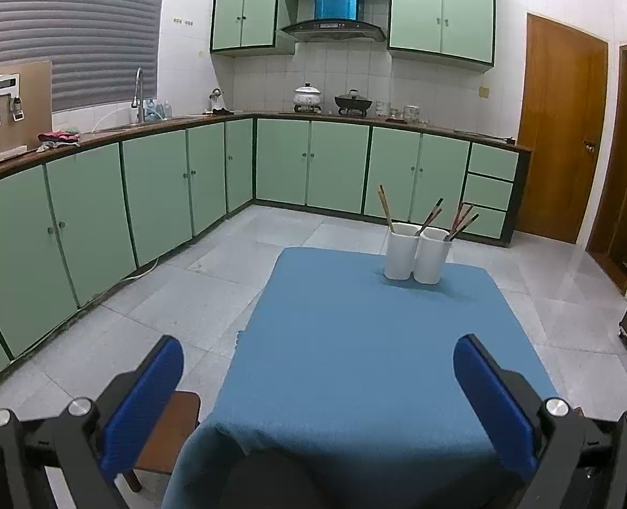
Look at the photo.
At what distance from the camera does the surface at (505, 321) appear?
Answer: The camera is 64.8 centimetres from the surface at (505, 321).
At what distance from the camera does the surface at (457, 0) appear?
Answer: The camera is 169.8 centimetres from the surface at (457, 0).
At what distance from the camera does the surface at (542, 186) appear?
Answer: The camera is 246.6 centimetres from the surface at (542, 186).
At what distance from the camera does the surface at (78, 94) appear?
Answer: The camera is 142.3 centimetres from the surface at (78, 94).
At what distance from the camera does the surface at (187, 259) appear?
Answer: The camera is 190.7 centimetres from the surface at (187, 259).
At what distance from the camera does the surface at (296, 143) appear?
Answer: The camera is 250.9 centimetres from the surface at (296, 143).
